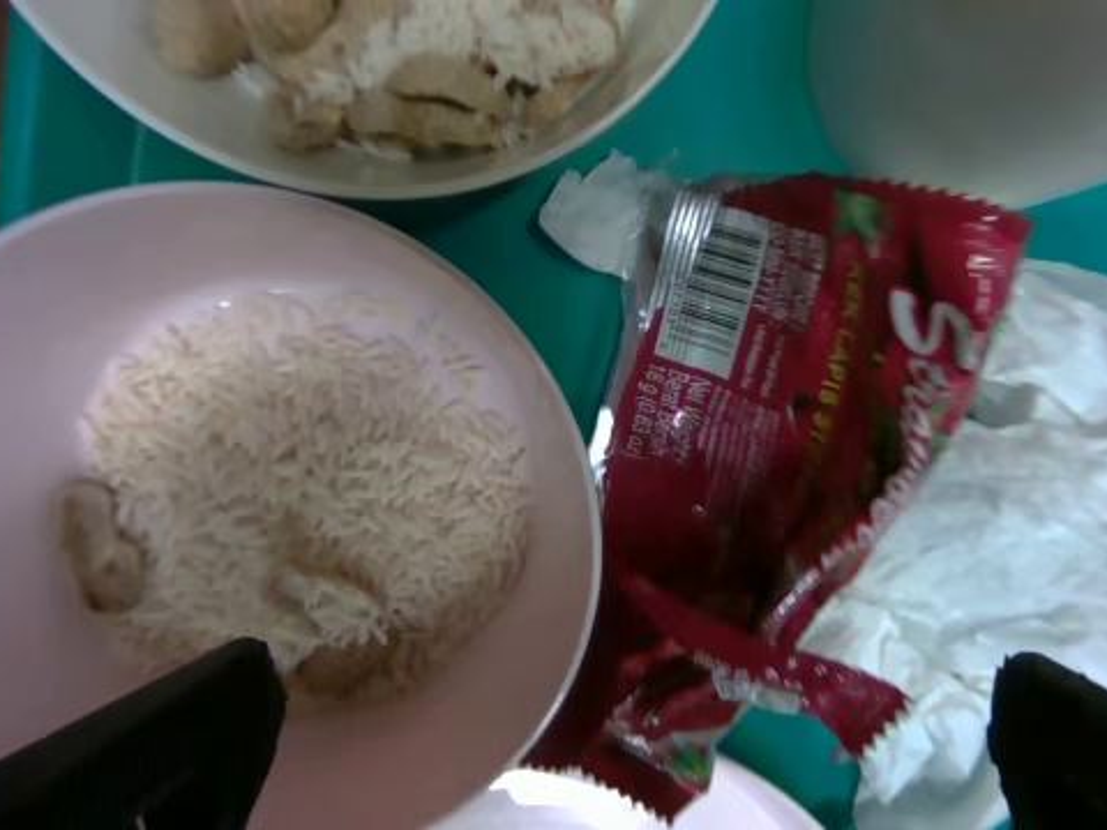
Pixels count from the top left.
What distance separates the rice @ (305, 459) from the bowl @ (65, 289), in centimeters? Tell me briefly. Roughly 5.0 cm in a straight line.
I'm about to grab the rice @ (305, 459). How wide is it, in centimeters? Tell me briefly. I'd say 8.5 cm.
